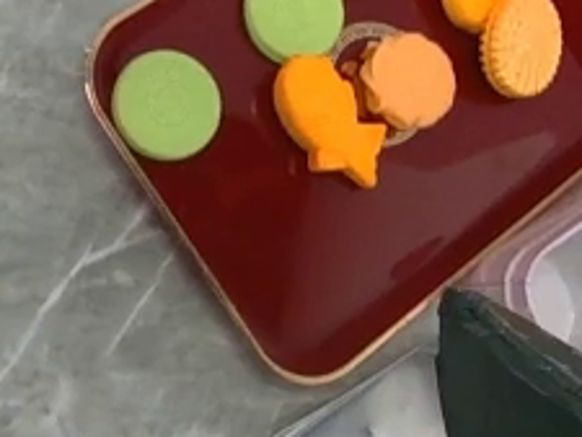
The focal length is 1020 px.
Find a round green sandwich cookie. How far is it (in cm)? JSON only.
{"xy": [169, 107], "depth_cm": 40.4}
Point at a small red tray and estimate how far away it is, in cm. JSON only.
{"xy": [319, 262], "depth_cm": 42.5}
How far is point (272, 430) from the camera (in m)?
0.41
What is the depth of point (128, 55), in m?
0.41
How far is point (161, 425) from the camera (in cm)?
39.9
